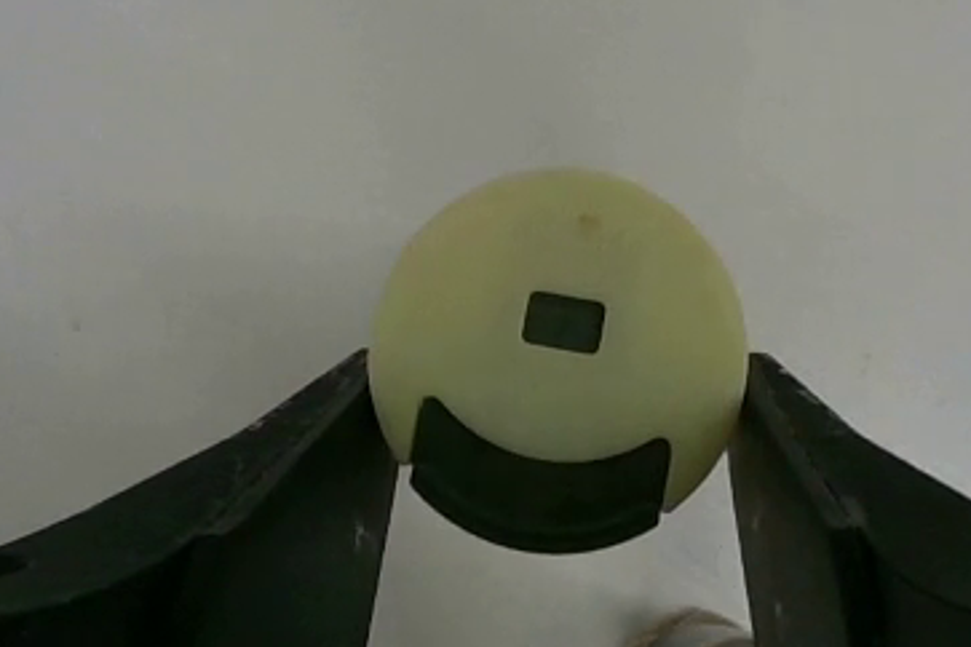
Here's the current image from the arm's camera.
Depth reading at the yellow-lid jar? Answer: 0.129 m
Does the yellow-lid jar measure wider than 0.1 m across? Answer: no
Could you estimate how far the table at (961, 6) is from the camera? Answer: 0.355 m
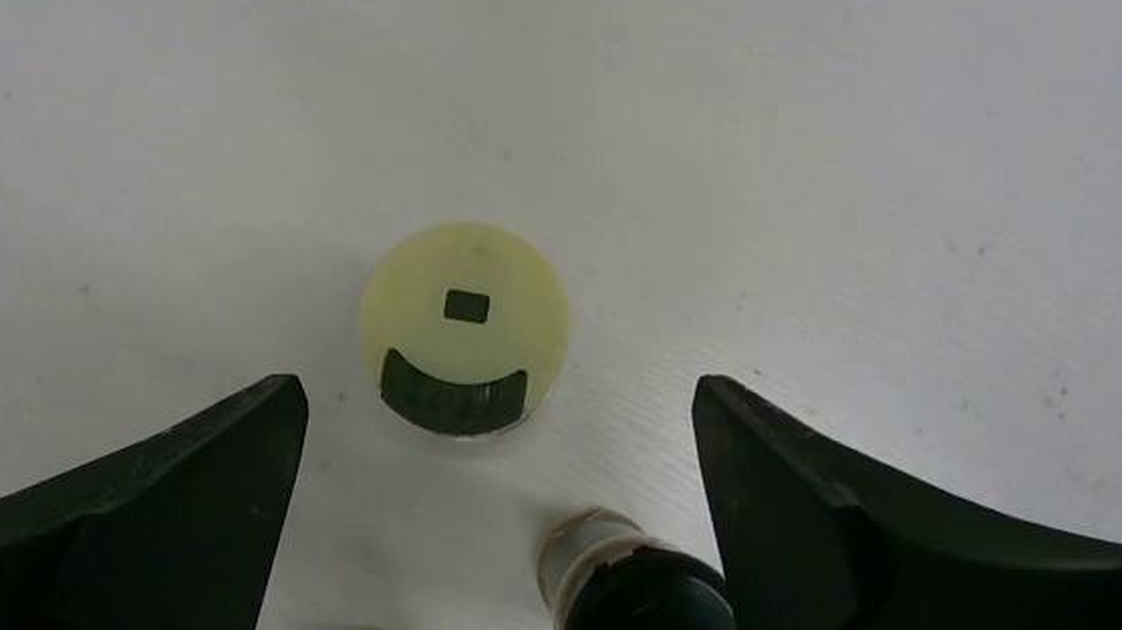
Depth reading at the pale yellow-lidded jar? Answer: 0.170 m
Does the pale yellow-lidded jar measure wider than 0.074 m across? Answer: no
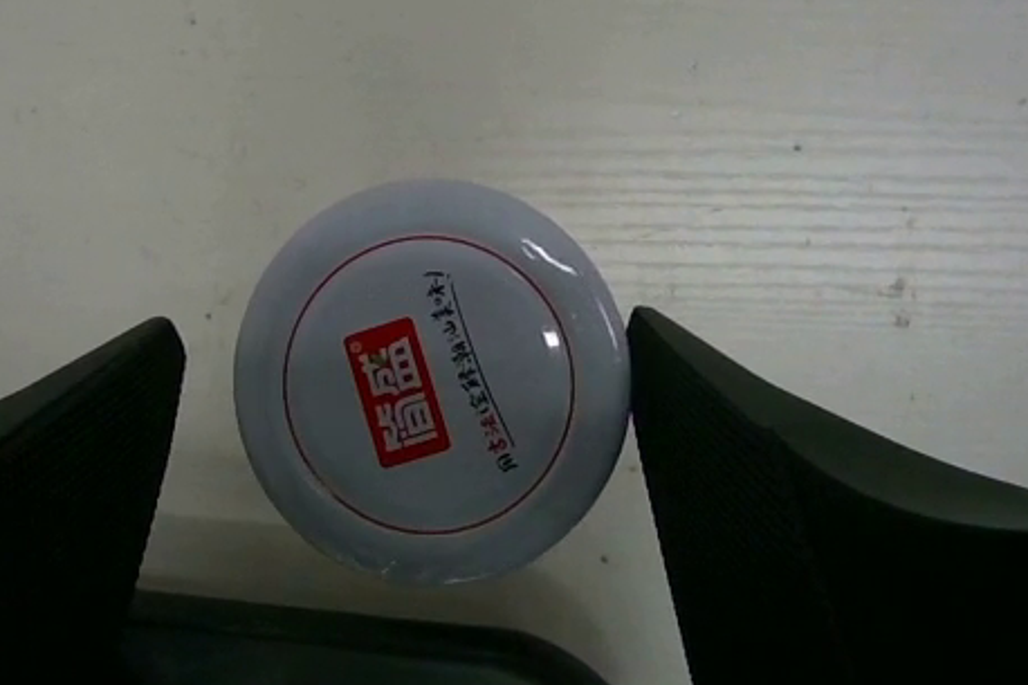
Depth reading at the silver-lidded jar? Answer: 0.131 m
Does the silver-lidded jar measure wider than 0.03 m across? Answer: yes
